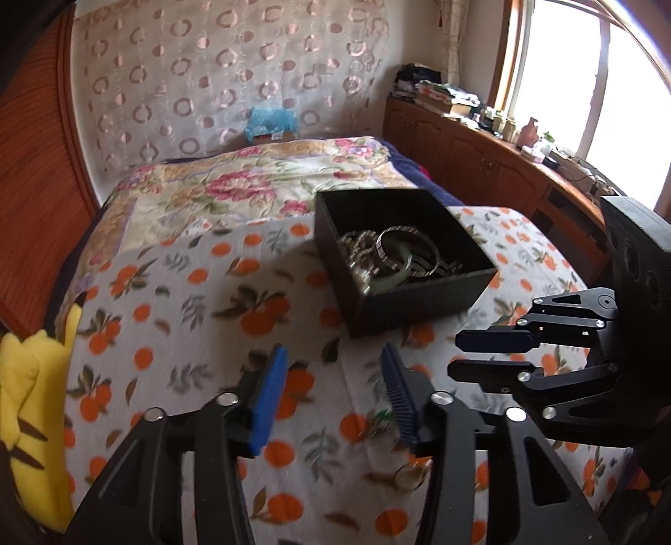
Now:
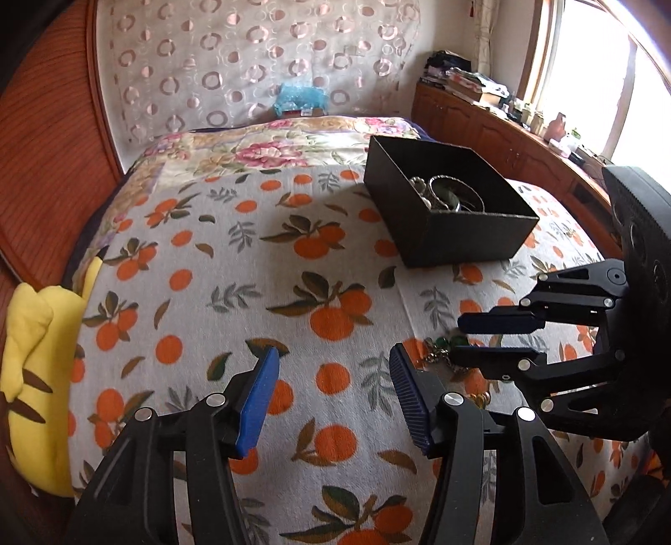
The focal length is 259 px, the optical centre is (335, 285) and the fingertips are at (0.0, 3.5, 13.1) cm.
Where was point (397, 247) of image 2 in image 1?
[342, 315]
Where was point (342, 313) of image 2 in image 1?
[286, 393]
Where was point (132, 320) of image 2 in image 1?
[108, 395]
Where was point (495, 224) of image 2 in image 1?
[443, 288]
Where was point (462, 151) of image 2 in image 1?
[417, 194]
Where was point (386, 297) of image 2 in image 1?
[328, 373]
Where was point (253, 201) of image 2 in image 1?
[204, 270]
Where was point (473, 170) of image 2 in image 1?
[429, 212]
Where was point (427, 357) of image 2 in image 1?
[369, 431]
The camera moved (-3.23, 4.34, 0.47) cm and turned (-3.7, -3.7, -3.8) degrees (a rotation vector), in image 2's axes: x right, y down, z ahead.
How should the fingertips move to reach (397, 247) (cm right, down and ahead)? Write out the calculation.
Same point in image 1: (342, 315)
Lens distortion: small
Without the rotation = (342, 315) rotated by (3.7, 3.7, 3.8) degrees = (357, 299)
Parallax in y = 299 - 247 = 52 px
Pixels from centre = 299 - 285 = 14 px
Depth = (focal length * move down - pixels from centre * move ahead) / parallax = (259 * 4.34 - 14 * 0.47) / 52 = (1124.06 - 6.58) / 52 = 1117.48 / 52 = 21.5 cm
Right of the camera ~ 5.3 cm
Down from the camera ~ -3.2 cm
From the fingertips = (right, down, depth) - fingertips = (5.3, -3.2, 21.5) - (0.0, 3.5, 13.1) = (5.3, -6.7, 8.4) cm
Between the fingers? no
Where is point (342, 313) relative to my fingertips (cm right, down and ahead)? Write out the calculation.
Same point in image 1: (286, 393)
Lens distortion: too large to triangulate
Depth ~ 16.7 cm
Right of the camera = (x - centre x) * depth / focal length = (342 - 335) * 16.7 / 259 = 0.5 cm
Down from the camera = (y - centre y) * depth / focal length = (313 - 285) * 16.7 / 259 = 1.8 cm
From the fingertips = (right, down, depth) - fingertips = (0.5, 1.8, 16.7) - (0.0, 3.5, 13.1) = (0.5, -1.7, 3.6) cm
Between the fingers? no
